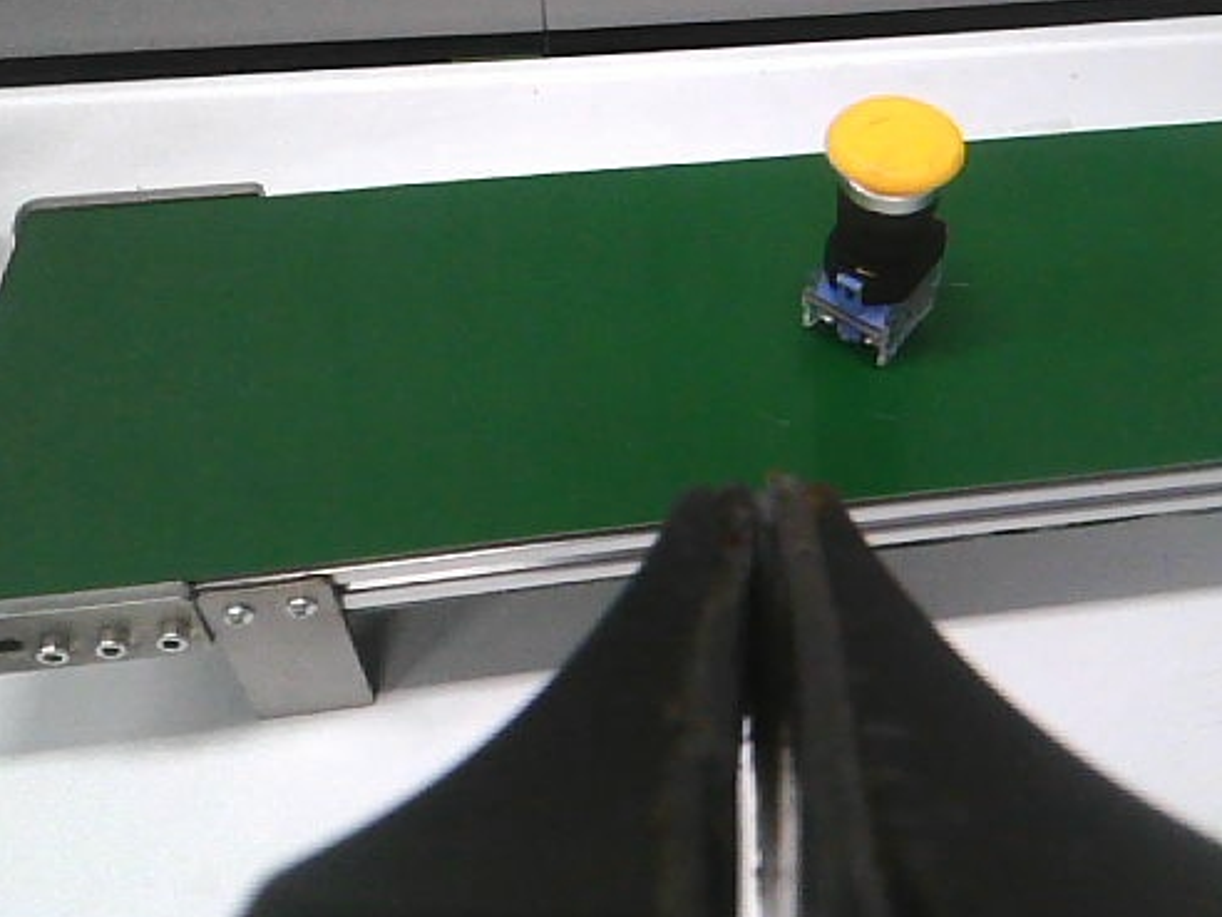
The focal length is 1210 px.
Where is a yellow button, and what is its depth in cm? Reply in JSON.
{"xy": [895, 145], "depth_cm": 32.2}
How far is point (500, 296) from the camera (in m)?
0.384
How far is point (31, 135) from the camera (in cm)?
52.9
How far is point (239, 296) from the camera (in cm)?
38.0
